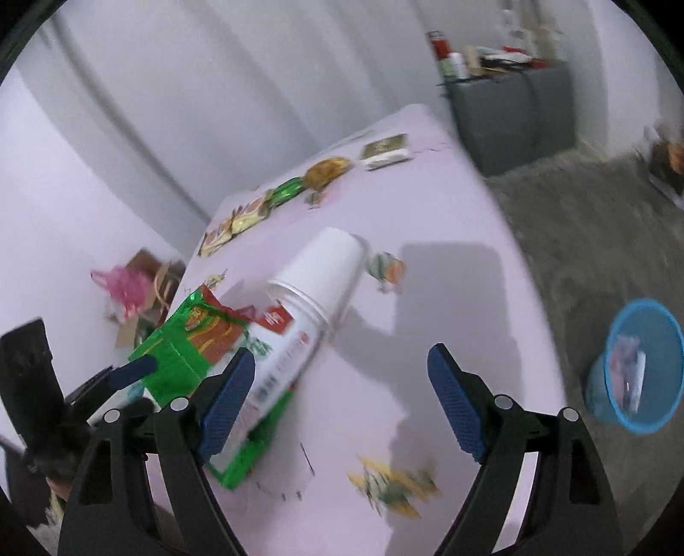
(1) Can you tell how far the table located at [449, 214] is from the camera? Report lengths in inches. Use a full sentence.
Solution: The table located at [449, 214] lies at roughly 10.1 inches from the camera.
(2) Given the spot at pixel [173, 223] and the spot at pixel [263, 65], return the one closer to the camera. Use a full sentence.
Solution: Of the spot at pixel [263, 65] and the spot at pixel [173, 223], the one nearer the lens is the spot at pixel [263, 65].
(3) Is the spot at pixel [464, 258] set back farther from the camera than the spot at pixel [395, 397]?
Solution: Yes.
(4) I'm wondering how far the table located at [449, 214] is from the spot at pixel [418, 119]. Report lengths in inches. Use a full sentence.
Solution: Taking depth into account, the spot at pixel [418, 119] and the table located at [449, 214] are 12.7 inches apart.
